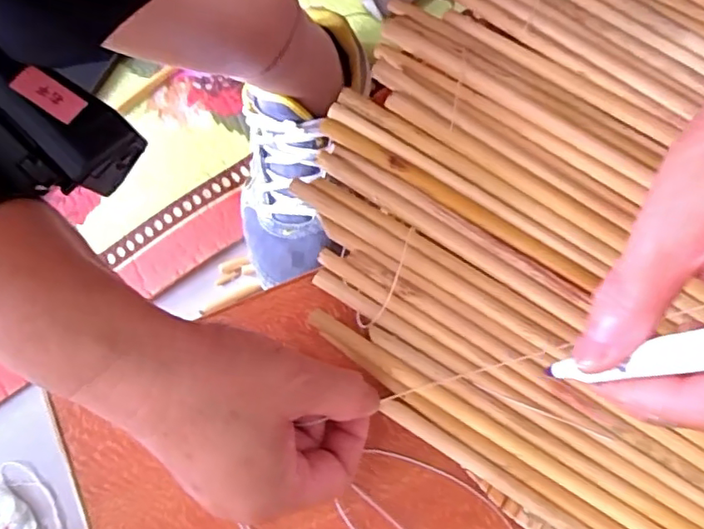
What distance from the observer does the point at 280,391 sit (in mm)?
222

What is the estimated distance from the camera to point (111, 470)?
11.21 inches

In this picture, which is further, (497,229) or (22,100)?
(497,229)

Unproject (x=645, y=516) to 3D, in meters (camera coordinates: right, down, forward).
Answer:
(0.127, 0.109, 0.250)

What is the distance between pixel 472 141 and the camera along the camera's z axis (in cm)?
29.9

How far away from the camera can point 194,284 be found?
0.54m

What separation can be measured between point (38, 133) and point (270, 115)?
25.8cm

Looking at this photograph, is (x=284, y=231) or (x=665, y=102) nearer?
(x=665, y=102)

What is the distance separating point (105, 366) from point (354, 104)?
18.0 centimetres

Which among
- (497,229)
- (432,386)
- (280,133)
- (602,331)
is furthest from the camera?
(280,133)

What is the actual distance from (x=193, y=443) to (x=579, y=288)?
184 mm

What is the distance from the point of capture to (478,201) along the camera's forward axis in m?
0.30

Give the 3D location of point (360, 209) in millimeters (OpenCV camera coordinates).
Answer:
(4, -26, 293)

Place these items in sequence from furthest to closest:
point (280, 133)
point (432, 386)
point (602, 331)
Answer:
point (280, 133), point (432, 386), point (602, 331)

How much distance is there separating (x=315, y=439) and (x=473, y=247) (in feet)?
0.39

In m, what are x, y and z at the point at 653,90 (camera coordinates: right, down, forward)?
(0.151, -0.086, 0.306)

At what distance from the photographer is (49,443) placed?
0.52 m

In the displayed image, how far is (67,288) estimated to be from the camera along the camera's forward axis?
196 mm

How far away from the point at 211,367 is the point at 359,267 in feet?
0.33

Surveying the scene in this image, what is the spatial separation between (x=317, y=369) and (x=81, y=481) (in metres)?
0.14

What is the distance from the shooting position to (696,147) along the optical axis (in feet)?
0.63

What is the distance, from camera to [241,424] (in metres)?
0.21

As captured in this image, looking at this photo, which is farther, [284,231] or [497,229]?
[284,231]
